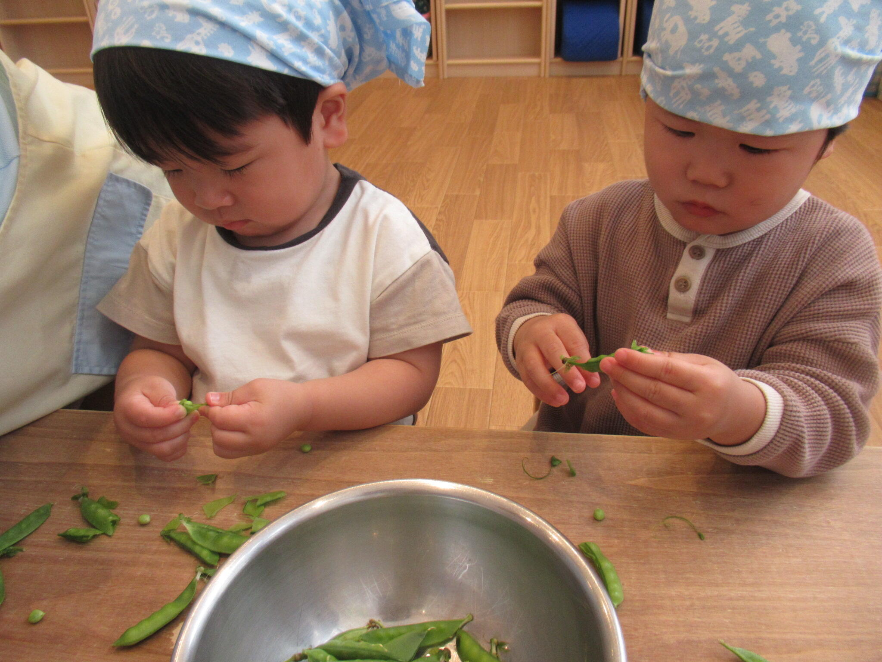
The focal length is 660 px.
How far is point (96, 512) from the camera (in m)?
0.691
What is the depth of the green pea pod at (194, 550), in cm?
65.8
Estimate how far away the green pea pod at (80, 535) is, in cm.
67.5
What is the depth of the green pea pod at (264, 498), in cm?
71.0
